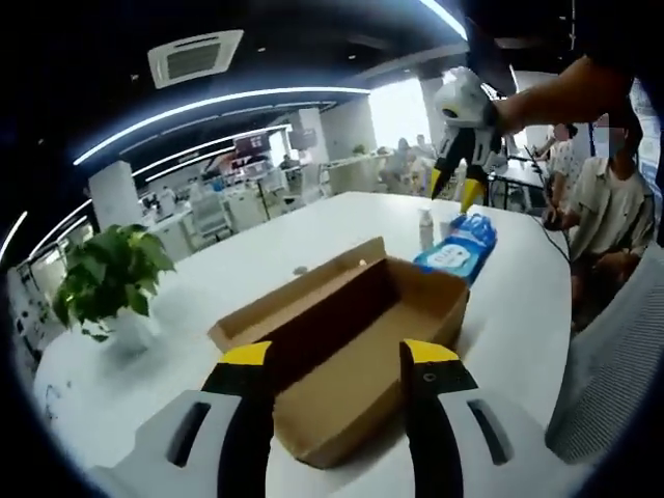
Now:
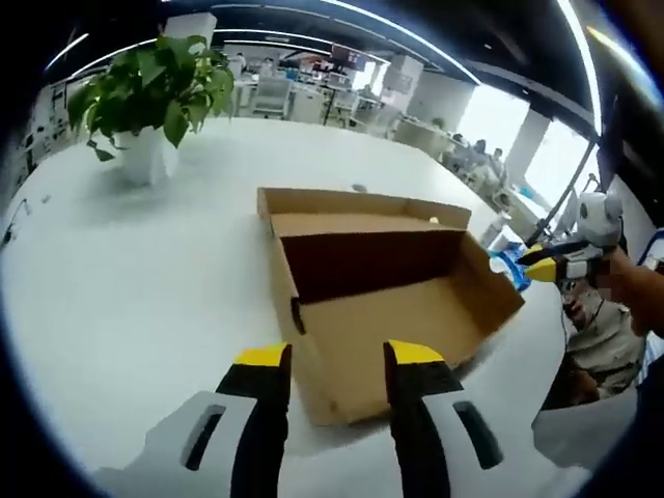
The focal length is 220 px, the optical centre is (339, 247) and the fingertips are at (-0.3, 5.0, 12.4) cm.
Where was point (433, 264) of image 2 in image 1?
[378, 297]
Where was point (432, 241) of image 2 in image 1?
[363, 283]
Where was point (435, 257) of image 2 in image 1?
[378, 291]
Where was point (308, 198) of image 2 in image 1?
[256, 308]
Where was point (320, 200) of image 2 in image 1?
[266, 305]
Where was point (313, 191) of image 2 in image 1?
[257, 301]
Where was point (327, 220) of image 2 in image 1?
[278, 317]
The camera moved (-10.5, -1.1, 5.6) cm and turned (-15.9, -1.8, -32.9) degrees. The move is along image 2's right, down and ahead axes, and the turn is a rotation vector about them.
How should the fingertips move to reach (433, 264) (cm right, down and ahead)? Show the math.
Match in image 1: (378, 297)
Lens distortion: too large to triangulate
Depth ≈ 33.1 cm
Right of the camera ≈ 15.1 cm
Down from the camera ≈ 2.7 cm
From the fingertips = (right, down, depth) - fingertips = (15.1, 2.7, 33.1) - (-0.3, 5.0, 12.4) = (15.4, -2.3, 20.7) cm
Would the fingertips close on that exact spot? no
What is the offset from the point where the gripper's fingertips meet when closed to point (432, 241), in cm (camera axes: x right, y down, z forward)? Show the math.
Match in image 1: (363, 283)
Lens distortion: too large to triangulate
Depth ≈ 29.0 cm
Right of the camera ≈ 13.0 cm
Down from the camera ≈ -0.9 cm
From the fingertips = (right, down, depth) - fingertips = (13.0, -0.9, 29.0) - (-0.3, 5.0, 12.4) = (13.3, -5.9, 16.6) cm
Would the fingertips close on that exact spot? no
